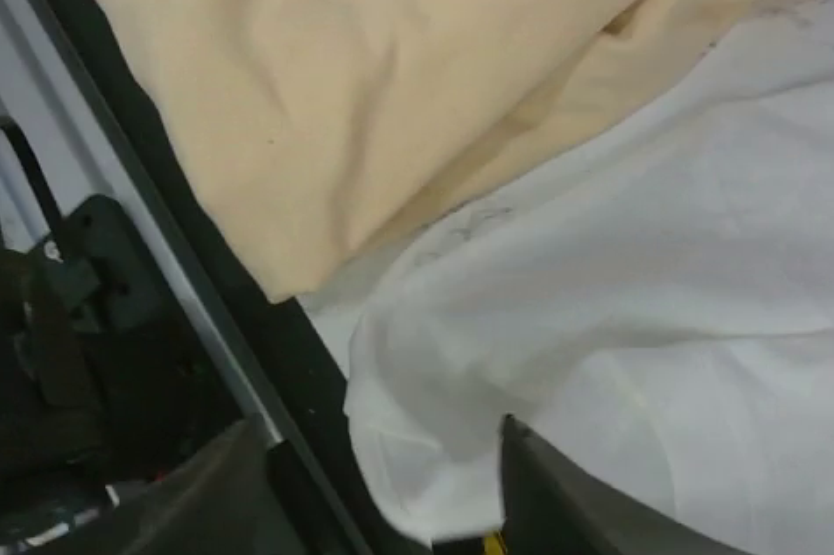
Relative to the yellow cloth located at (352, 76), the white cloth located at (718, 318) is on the right in the image.
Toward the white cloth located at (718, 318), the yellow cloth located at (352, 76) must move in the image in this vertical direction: down.
